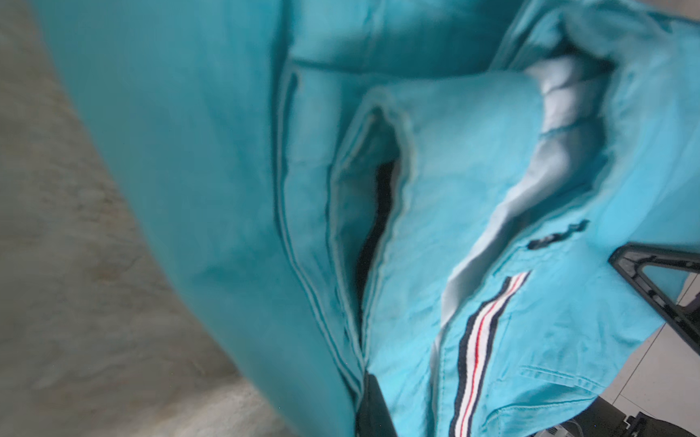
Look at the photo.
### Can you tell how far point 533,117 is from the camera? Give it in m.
0.061 metres

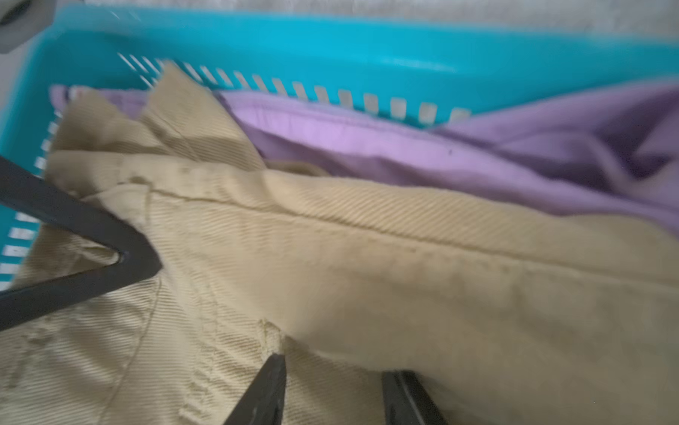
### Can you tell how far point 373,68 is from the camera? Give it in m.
0.096 metres

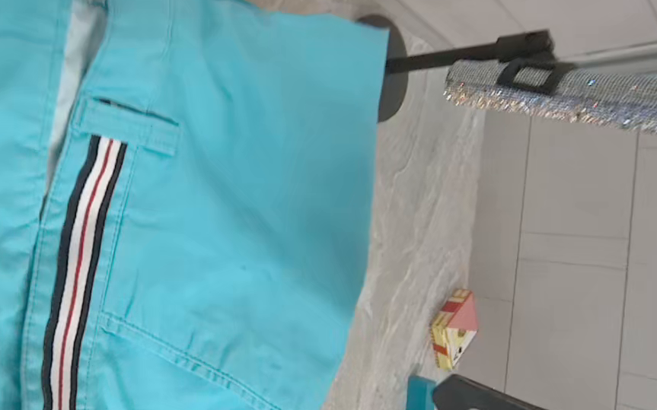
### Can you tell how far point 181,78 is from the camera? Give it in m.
0.221 metres

